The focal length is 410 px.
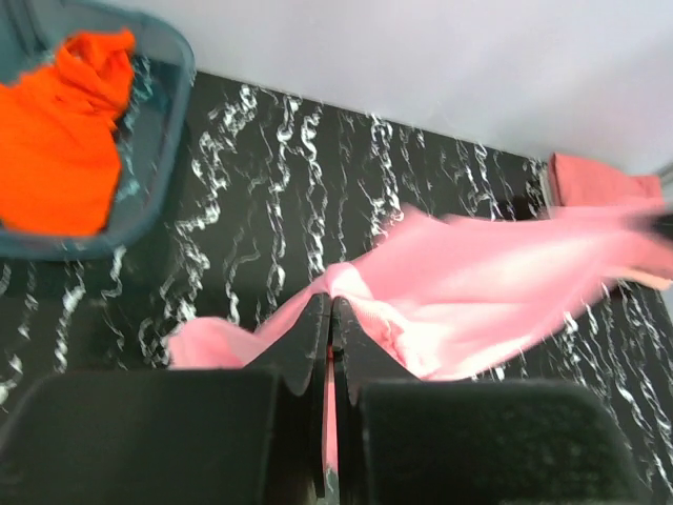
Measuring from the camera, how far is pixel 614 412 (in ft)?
2.084

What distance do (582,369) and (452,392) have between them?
29.34 inches

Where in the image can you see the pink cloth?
[494, 284]

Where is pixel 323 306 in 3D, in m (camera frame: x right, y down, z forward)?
(-0.005, 0.016, 0.132)

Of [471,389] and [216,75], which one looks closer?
[471,389]

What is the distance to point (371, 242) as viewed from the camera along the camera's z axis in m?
0.621

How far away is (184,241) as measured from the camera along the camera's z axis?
52.5 cm

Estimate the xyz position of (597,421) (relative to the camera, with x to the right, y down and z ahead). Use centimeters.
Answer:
(2.1, 1.3, 3.3)

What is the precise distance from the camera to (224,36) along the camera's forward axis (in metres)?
0.602

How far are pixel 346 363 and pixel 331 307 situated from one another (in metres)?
0.047

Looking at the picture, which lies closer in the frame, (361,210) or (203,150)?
(203,150)

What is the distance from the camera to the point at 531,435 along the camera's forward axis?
32 mm

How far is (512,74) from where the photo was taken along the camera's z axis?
66.2 centimetres

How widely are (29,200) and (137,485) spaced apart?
53.7 centimetres

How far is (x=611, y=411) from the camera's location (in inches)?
24.95

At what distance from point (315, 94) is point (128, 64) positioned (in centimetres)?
28.9

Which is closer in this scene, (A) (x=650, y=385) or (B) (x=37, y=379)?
(B) (x=37, y=379)

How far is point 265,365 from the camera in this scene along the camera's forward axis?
8.5 cm
